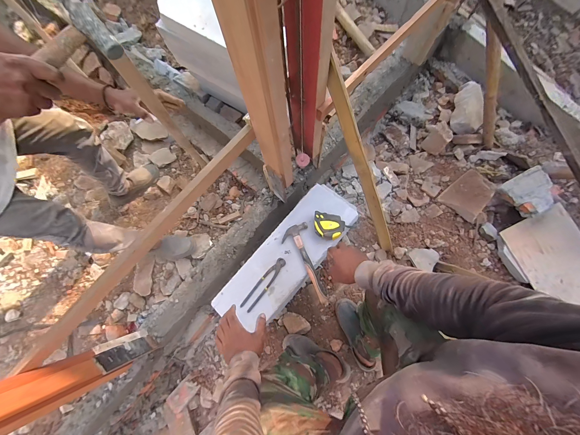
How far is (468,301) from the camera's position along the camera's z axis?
0.385 metres

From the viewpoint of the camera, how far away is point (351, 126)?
0.752 m

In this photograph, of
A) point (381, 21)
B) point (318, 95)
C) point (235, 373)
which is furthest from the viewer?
point (381, 21)

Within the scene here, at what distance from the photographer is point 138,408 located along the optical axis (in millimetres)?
1179

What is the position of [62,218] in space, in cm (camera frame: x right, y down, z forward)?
(-73.2, 0.4, 81.8)

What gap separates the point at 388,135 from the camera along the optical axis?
1.406 meters

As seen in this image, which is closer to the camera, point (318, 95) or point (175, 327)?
point (318, 95)

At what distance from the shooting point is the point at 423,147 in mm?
1381

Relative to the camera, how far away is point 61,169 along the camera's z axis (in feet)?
4.453

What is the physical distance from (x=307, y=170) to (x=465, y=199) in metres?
0.792

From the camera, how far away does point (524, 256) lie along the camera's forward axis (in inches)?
46.40

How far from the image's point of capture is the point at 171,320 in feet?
3.530

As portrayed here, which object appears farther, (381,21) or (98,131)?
(381,21)

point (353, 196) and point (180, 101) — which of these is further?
point (353, 196)

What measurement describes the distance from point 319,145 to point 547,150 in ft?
4.099

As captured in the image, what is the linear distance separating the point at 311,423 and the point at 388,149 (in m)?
1.293

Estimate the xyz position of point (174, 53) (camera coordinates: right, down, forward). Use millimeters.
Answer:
(-570, -808, 1256)

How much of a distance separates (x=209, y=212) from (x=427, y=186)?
114.0 centimetres

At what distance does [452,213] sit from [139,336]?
1.516 m

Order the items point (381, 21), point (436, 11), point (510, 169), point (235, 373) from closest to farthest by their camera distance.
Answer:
point (235, 373), point (436, 11), point (510, 169), point (381, 21)

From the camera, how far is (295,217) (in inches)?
37.77

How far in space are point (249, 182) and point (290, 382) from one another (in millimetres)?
952

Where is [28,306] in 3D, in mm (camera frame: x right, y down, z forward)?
(-1263, 430, 1232)
